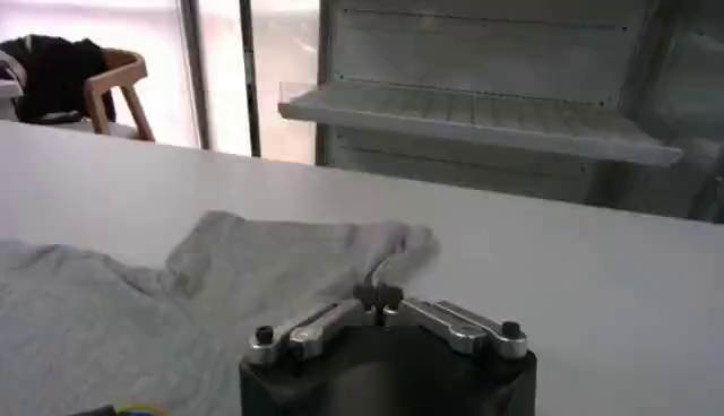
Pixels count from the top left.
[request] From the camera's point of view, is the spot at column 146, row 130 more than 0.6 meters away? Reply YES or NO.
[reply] YES
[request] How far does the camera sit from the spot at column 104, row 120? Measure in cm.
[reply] 122.2 centimeters
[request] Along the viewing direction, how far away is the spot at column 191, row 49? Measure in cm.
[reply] 159.2 centimeters
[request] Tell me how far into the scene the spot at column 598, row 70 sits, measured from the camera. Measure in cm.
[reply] 105.8 centimeters
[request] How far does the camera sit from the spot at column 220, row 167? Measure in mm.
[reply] 374 millimeters
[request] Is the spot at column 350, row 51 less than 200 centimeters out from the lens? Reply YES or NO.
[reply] YES
